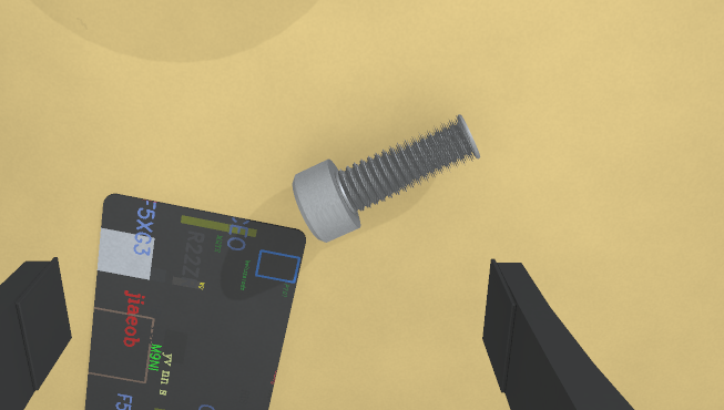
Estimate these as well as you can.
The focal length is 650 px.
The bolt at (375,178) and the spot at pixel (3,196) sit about 10 cm from each other.
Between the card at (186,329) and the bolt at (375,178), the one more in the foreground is the bolt.
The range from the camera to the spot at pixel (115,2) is 15 cm.
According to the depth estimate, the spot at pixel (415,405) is 20 cm from the camera.
